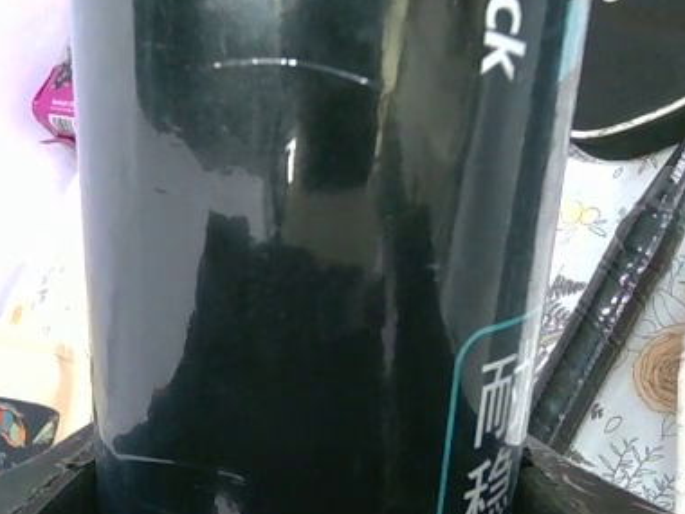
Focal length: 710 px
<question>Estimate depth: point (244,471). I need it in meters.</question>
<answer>Approx. 0.08 meters</answer>
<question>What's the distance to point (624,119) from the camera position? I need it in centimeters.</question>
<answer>Approx. 34 centimeters</answer>
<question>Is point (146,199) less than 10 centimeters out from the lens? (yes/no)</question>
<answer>Yes</answer>
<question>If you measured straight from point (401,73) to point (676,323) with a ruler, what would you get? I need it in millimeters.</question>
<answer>Approx. 281 millimeters</answer>
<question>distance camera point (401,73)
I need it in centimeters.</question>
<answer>Approx. 7 centimeters</answer>
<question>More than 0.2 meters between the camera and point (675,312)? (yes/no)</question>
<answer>Yes</answer>
